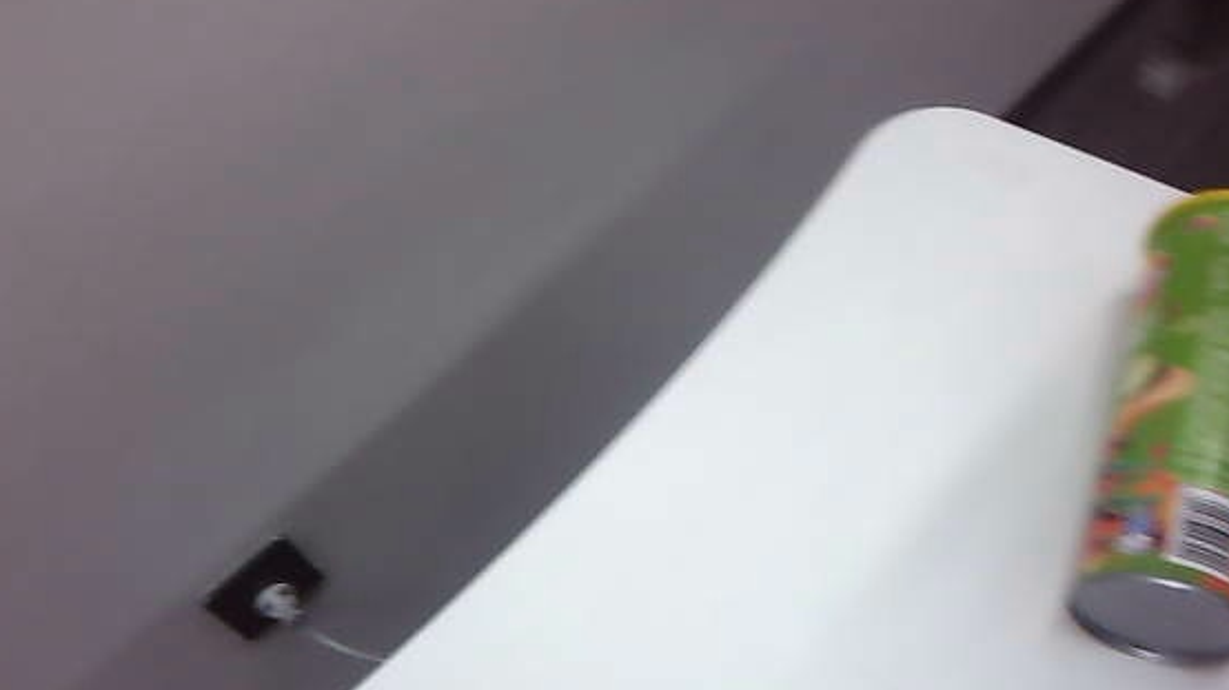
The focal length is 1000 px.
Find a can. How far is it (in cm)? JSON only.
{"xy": [1174, 542], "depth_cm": 38.2}
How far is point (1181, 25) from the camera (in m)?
1.663
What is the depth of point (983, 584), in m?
0.456
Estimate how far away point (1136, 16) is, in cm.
168.0
